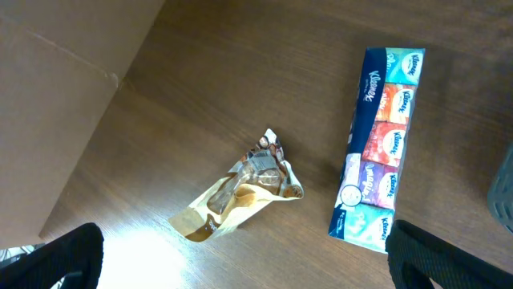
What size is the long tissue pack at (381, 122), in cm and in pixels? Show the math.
Actual size ≈ 26.4 cm
Edge pixels: (356, 244), (397, 48)
Apparent size = √((397 − 356)² + (244 − 48)²) = 200 px
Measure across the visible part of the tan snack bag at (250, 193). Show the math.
Actual size ≈ 17.7 cm
Edge pixels: (199, 241), (287, 161)
Apparent size = √((287 − 199)² + (241 − 161)²) = 119 px
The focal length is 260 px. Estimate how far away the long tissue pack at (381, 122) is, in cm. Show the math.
Depth = focal length × actual size / apparent size = 260 × 26.4 / 200 = 34.3 cm
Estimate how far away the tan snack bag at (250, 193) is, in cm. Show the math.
Depth = focal length × actual size / apparent size = 260 × 17.7 / 119 = 38.7 cm
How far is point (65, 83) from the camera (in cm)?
48.1
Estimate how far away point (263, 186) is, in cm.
37.7
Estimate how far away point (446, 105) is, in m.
0.37
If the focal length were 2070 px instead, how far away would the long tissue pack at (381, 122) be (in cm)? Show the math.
Depth = focal length × actual size / apparent size = 2070 × 26.4 / 200 = 273.2 cm
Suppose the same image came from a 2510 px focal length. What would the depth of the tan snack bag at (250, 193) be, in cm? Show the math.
Depth = focal length × actual size / apparent size = 2510 × 17.7 / 119 = 373.3 cm
